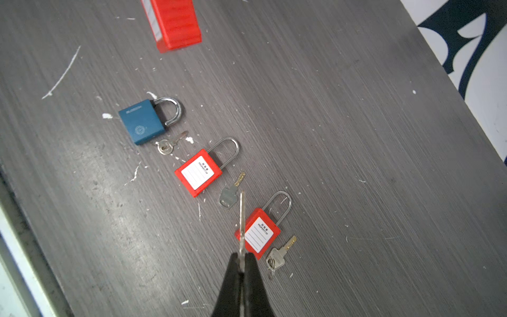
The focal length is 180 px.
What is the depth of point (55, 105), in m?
0.219
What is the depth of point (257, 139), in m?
0.262
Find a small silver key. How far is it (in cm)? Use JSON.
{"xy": [275, 261], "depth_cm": 23.6}
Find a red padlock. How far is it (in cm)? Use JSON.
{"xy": [263, 231], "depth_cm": 22.1}
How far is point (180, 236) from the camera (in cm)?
22.1
